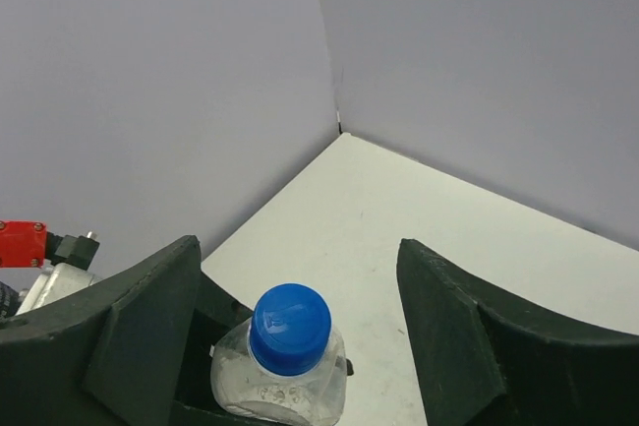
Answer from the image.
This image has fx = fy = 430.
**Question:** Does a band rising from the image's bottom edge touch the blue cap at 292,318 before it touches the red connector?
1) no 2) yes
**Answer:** 2)

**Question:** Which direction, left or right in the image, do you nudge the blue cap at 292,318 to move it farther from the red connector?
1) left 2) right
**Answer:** 2)

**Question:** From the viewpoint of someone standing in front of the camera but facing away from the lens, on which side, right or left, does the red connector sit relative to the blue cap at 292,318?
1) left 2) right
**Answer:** 1)

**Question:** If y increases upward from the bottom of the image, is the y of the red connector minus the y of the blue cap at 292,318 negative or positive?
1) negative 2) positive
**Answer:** 2)

